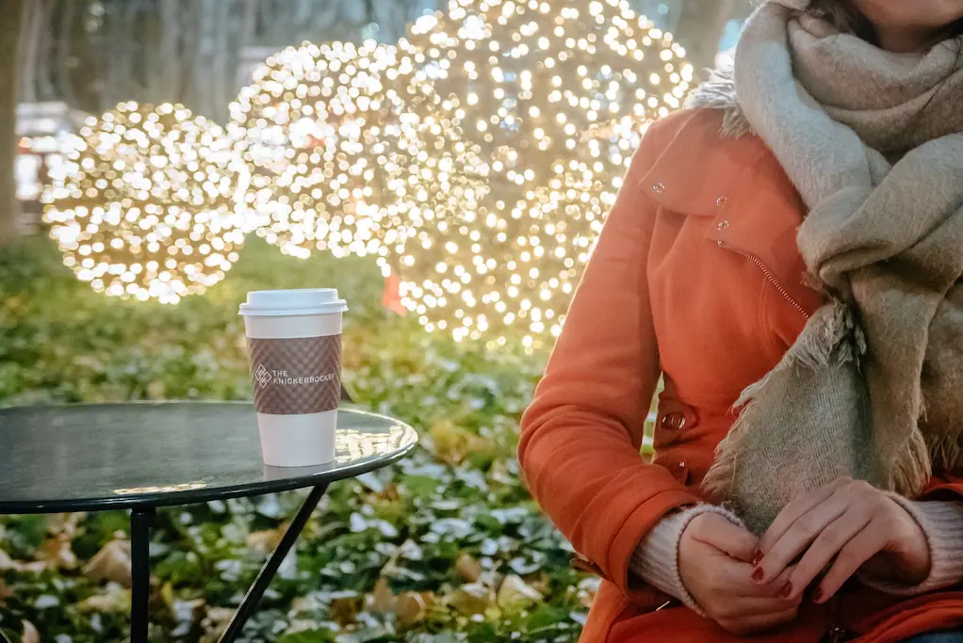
What is the true 3D distance from the pink sweater cuff at 666,553 to the white plastic lid at 293,302? Answer in a sentence.
Answer: It comes to 0.39 m.
Next: the point at 663,140 or the white plastic lid at 293,302, which is closer to the camera? Answer in a sentence.
Answer: The white plastic lid at 293,302 is nearer.
Give me the depth of the pink sweater cuff at 666,553. Tell me briefly.
Answer: Roughly 1.14 m.
Compute the depth of the takeaway coffee cup at 295,373 in camera coordinates. Tell me briefly.
Answer: About 1.14 m from the camera.
The point at 713,231 — depth? Tell me briefly.
Answer: Depth: 1.23 m.
Please report the distance between the lens and the point at 596,406. Answer in a sentence.
Answer: It's roughly 1.26 m from the lens.
What distance separates the point at 805,66 from the camera? Answer in a sentence.
Answer: That's 1.28 m.
